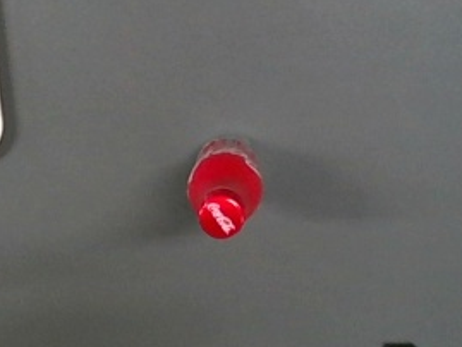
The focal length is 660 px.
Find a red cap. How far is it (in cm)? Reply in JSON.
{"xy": [222, 217], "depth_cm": 39.6}
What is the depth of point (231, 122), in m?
0.582
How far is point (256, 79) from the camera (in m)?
0.578
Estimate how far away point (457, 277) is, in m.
0.594
